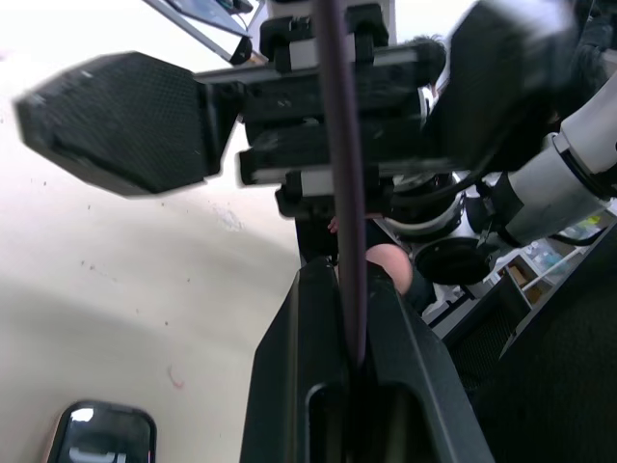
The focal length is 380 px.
Work out which of the spot at x=335, y=335 and the spot at x=207, y=307 is closer to the camera.
the spot at x=335, y=335
From the camera, how far is the spot at x=559, y=152? No need to be exact.
25 cm
Which one is more distant from the lens: the spot at x=228, y=322 or the spot at x=369, y=44?
the spot at x=228, y=322
Relative to the camera, is the spot at x=125, y=313 nearer than the spot at x=569, y=139? Return a boolean.
true
Please give distance of the spot at x=369, y=44 from the spot at x=228, y=322. No need to be exact.
17 cm
Distance between the spot at x=559, y=152 and the spot at x=335, y=335 please
No need to be exact.
26 cm
